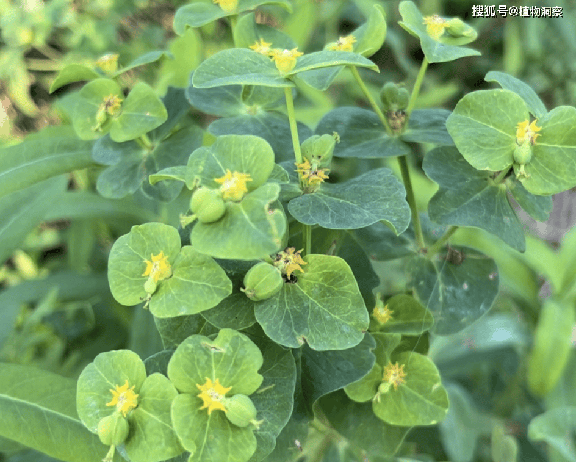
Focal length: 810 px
> How far is the green stem at [411, 201] from me, looking through this camera, in m? Digits only.
0.123
> Which of point [490, 278] and the yellow flower at [233, 185] is at the front, depth-wise?
yellow flower at [233, 185]
> Compare the broad green leaf at [355, 202] with point [85, 101]: which one is closer to the camera?
broad green leaf at [355, 202]
